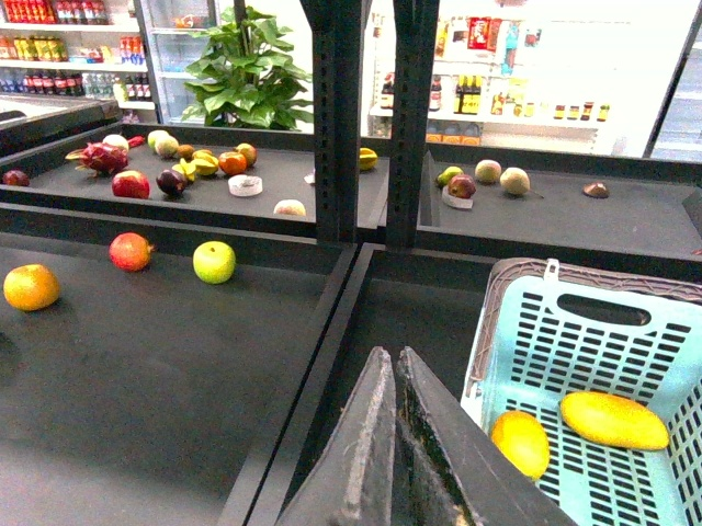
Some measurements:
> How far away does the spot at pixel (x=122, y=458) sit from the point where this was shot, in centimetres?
55.2 cm.
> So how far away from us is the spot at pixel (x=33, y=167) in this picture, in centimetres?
About 142.2 cm from the camera.
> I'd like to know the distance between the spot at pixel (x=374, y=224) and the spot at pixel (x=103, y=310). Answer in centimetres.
I'd say 57.0 cm.
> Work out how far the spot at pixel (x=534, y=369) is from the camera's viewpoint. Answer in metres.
It's roughly 0.621 m from the lens.
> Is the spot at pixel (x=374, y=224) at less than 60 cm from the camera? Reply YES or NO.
NO
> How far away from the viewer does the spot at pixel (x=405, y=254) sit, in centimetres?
It's about 88.2 cm away.
